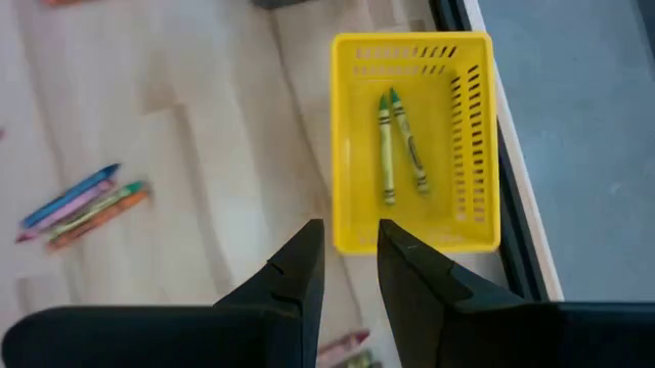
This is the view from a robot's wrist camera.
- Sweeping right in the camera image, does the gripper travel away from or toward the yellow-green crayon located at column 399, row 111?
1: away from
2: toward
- 2: toward
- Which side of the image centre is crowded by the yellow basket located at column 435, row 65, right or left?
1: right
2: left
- 1: right
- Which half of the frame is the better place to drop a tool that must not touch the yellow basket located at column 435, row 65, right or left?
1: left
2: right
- 1: left
